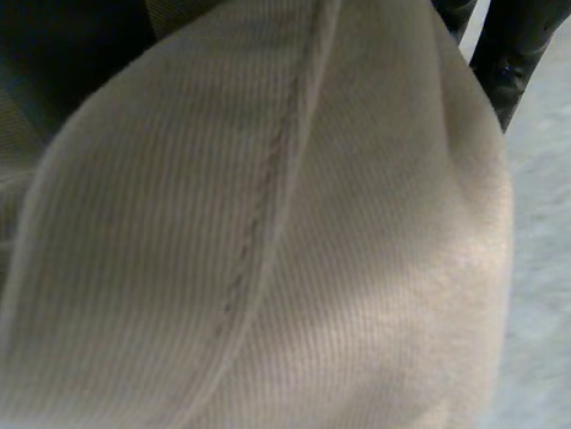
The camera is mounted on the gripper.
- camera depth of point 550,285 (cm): 54.4
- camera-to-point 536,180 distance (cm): 55.2
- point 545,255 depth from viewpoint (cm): 54.7
